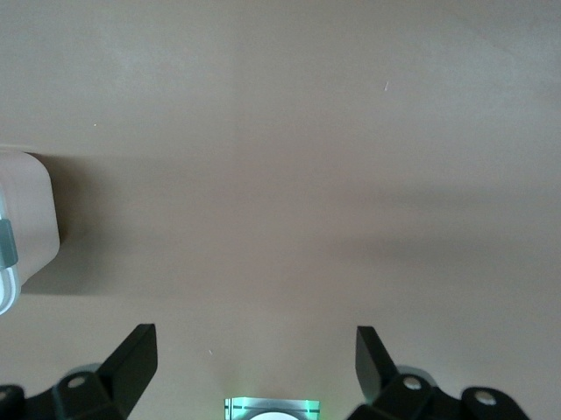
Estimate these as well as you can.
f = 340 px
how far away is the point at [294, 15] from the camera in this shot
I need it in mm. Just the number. 489
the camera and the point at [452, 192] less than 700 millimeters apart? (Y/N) Y
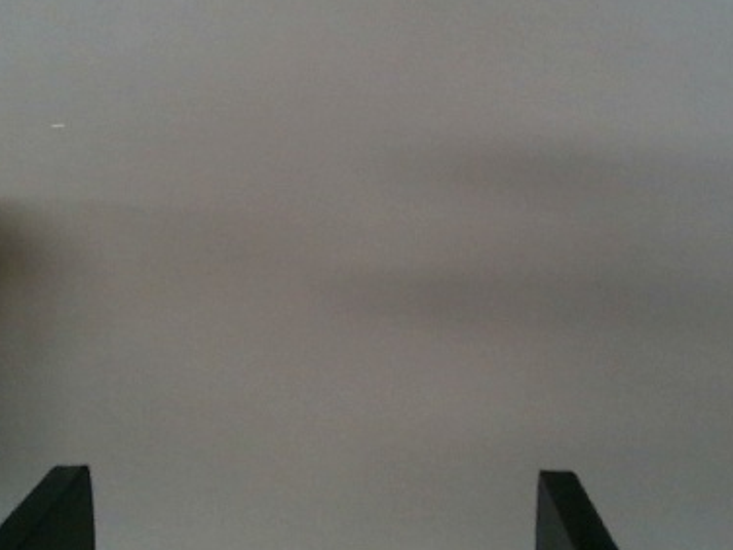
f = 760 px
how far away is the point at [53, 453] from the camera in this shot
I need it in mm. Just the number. 563
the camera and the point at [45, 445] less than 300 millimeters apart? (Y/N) N
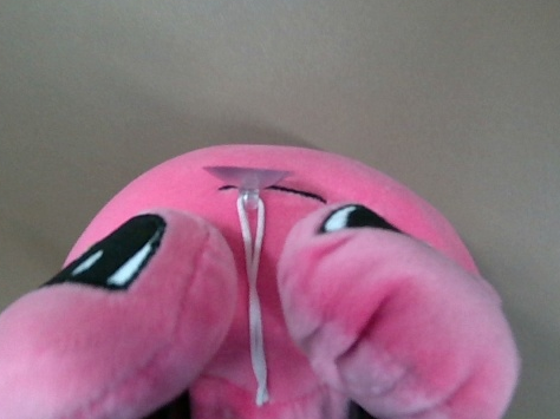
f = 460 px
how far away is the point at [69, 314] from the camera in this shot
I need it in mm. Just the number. 115
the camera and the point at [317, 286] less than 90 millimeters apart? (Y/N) N
